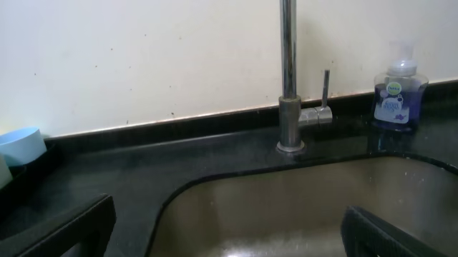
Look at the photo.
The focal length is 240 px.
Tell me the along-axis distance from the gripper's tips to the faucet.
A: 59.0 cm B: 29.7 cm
B

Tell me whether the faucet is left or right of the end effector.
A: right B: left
A

